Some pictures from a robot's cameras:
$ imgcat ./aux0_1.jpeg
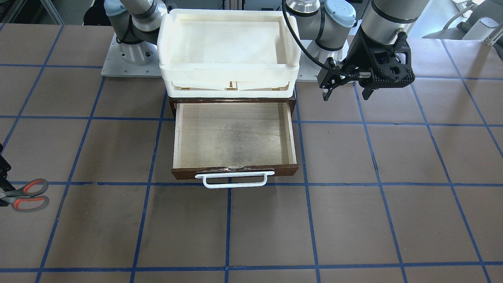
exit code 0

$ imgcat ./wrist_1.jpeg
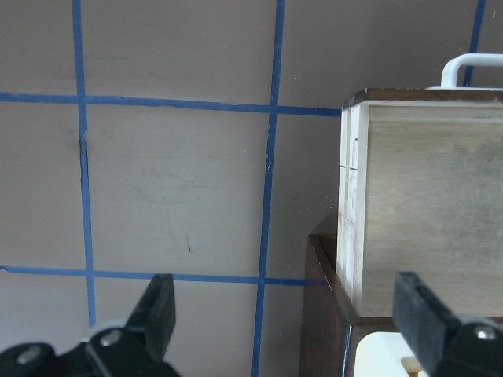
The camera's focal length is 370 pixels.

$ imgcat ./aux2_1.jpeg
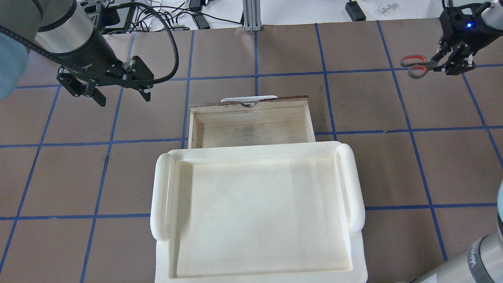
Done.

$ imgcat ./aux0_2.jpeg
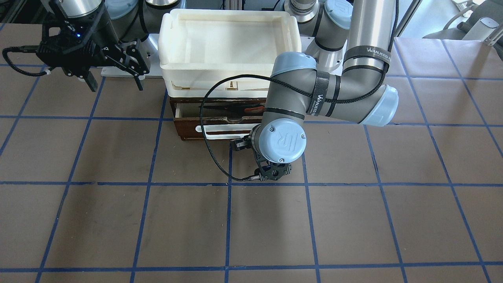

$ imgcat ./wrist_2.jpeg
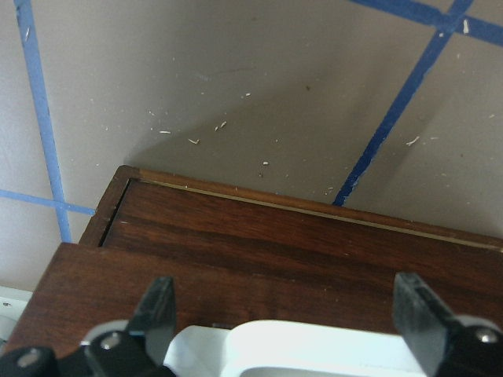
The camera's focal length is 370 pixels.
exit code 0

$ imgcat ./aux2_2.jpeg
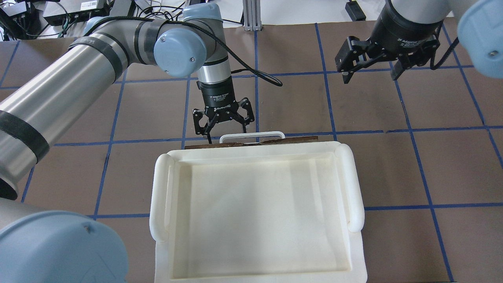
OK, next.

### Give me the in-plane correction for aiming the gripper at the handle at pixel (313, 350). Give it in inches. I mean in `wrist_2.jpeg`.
Right 0.7 inches; down 1.9 inches

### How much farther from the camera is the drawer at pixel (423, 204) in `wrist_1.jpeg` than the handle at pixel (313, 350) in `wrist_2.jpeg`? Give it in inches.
7.1 inches

